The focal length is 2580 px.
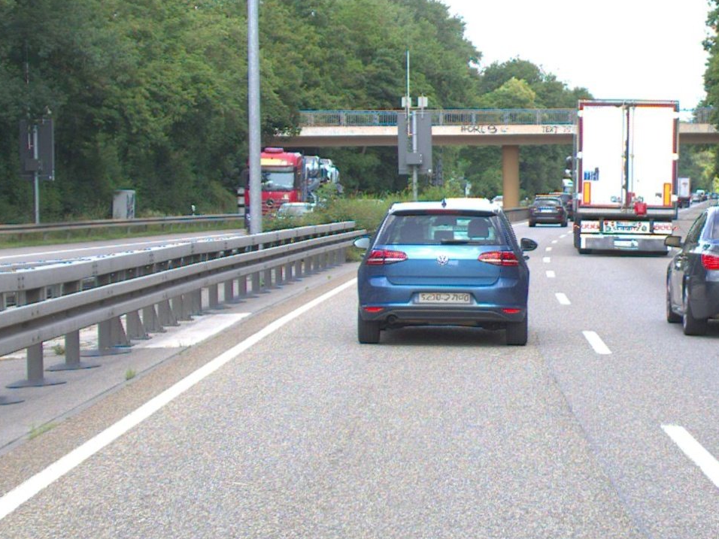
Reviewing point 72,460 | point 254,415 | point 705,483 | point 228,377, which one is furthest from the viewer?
point 228,377

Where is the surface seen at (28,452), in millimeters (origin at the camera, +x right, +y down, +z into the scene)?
(-1930, 1062, 15182)

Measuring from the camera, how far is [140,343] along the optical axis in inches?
1014

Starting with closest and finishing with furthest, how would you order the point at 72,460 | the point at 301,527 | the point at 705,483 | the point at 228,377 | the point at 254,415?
the point at 301,527
the point at 705,483
the point at 72,460
the point at 254,415
the point at 228,377

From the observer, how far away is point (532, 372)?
22.1m

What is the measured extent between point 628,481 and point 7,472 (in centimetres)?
337

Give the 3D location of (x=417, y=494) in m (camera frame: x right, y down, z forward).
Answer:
(0.30, 1.14, 13.16)

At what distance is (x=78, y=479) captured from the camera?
13794 millimetres

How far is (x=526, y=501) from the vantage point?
1282 cm

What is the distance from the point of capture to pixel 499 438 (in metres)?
16.2

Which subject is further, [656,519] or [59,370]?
[59,370]

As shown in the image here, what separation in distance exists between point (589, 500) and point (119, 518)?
2.45 metres

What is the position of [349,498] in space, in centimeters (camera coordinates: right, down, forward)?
(-5, 114, 1291)

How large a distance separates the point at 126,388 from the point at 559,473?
22.1ft

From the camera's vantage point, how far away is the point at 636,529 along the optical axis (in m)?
11.8

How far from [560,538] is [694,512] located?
1273mm

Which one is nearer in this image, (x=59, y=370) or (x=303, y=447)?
(x=303, y=447)

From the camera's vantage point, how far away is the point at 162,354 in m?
24.8

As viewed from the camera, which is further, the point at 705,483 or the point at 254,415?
the point at 254,415

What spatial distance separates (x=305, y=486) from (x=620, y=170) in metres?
51.9

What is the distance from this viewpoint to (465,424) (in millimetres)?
17192

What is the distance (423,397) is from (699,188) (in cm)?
4587

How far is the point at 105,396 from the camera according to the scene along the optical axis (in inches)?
763
